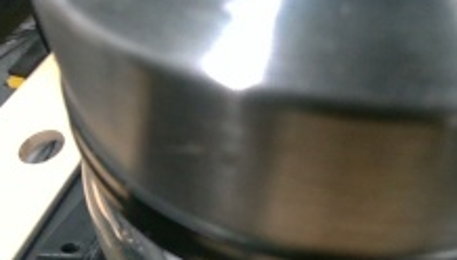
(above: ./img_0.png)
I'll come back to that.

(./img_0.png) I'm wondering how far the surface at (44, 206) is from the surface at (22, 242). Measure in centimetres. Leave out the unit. 3.8
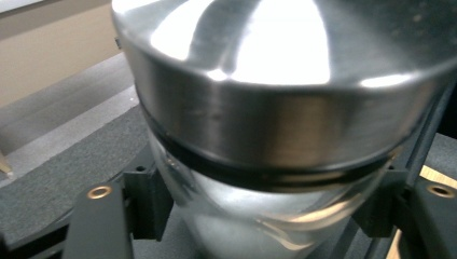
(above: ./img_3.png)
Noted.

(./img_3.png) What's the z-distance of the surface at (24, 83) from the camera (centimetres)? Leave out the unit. 110.5
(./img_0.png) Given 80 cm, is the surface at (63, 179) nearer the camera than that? yes
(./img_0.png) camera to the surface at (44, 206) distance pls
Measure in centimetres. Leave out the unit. 41.2
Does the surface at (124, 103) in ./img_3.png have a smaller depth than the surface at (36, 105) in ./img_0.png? no
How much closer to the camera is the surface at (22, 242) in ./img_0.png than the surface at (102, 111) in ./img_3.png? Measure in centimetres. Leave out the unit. 113.6
